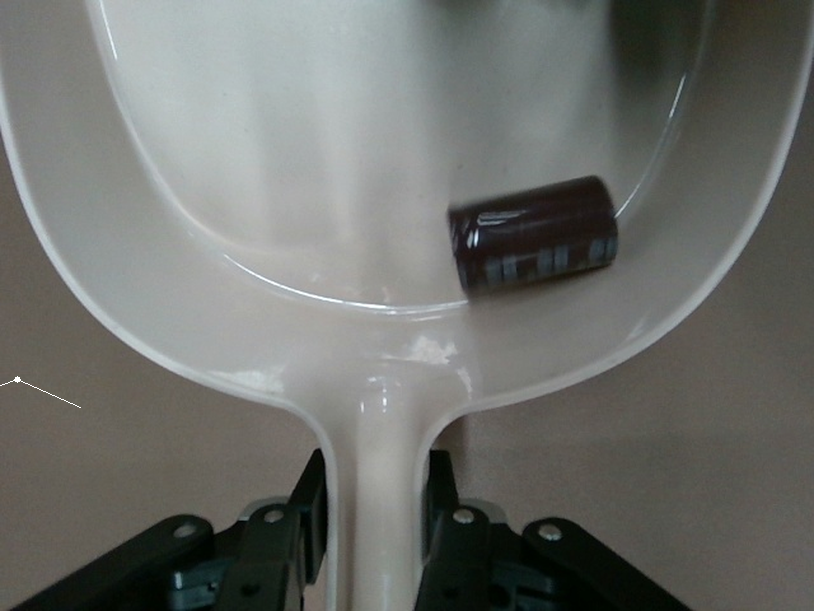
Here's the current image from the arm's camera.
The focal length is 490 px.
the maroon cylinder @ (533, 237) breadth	0.034 meters
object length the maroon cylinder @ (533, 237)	0.056 meters
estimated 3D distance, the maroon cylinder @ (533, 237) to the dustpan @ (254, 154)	0.106 meters
